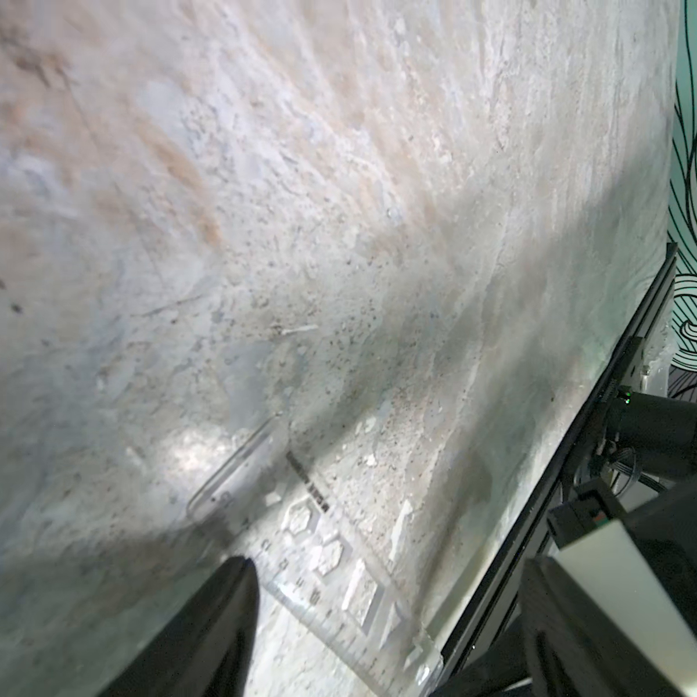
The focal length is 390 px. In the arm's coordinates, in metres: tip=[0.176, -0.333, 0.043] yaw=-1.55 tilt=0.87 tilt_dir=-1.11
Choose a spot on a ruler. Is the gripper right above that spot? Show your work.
Ruler: at (275, 516)
Going straight down, the gripper lands at: (304, 519)
Offset right in the picture ~ -0.009 m
Offset up in the picture ~ 0.005 m
Picture right, in the arm's axes = (cos(yaw), sin(yaw)) = (cos(-1.55), sin(-1.55)) = (0.021, -1.000)
Picture up, in the arm's axes = (-sin(yaw), cos(yaw)) = (1.000, 0.021)
Move = offset right * picture right + offset up * picture up = -0.009 * (0.021, -1.000) + 0.005 * (1.000, 0.021) = (0.005, 0.009) m
Target = tip + move = (0.176, -0.333) + (0.005, 0.009) = (0.181, -0.324) m
Distance to move = sqrt(0.005**2 + 0.009**2) = 0.010 m
Lined up (within 0.02 m)? 0.010 < 0.02, so yes
